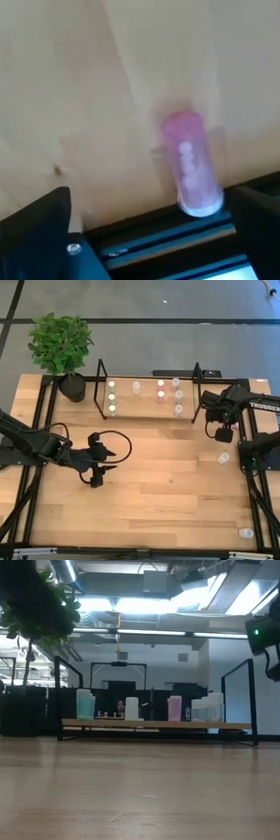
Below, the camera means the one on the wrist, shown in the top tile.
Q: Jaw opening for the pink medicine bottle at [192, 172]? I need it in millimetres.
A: 27 millimetres
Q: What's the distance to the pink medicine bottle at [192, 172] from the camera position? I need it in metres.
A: 0.177 metres
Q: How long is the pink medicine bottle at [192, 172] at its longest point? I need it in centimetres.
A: 6.9 centimetres
